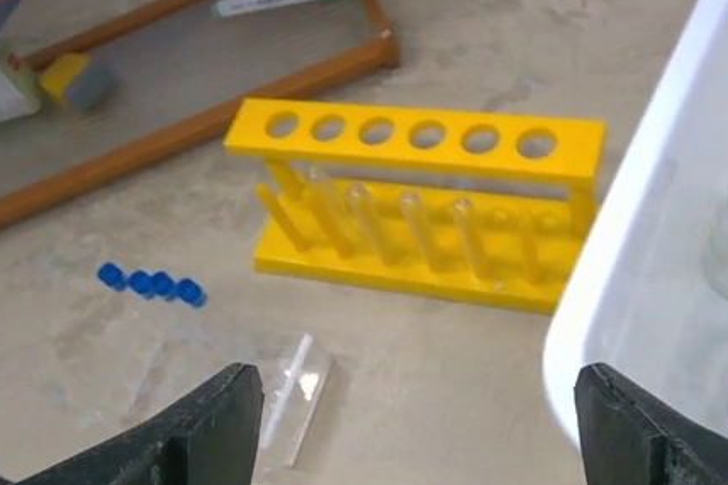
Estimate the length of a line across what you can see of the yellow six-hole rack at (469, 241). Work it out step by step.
Physical size ≈ 11.3 cm
Edge pixels: (404, 290), (416, 109)
Size in pixels = sqrt((416 - 404)^2 + (290 - 109)^2) = 181 px
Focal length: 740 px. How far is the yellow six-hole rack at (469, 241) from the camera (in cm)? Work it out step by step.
Distance from the camera = focal length * physical size / size in pixels = 740 * 11.3 / 181 = 46.2 cm
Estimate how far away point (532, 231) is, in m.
0.412
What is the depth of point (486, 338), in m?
0.451
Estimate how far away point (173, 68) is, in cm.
62.6
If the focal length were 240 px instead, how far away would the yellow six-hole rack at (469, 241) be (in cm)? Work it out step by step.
Distance from the camera = focal length * physical size / size in pixels = 240 * 11.3 / 181 = 15.0 cm
